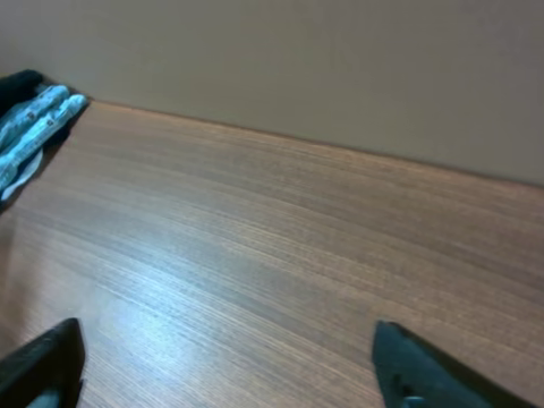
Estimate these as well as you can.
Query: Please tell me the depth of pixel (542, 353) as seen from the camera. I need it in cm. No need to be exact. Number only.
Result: 31
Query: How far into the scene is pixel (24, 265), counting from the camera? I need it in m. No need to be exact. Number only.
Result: 0.47
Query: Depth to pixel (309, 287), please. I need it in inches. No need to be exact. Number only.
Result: 15
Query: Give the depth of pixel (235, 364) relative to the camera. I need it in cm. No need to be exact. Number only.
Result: 35
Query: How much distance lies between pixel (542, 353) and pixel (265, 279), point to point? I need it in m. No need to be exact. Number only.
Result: 0.24
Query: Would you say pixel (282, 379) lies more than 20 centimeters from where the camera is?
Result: yes
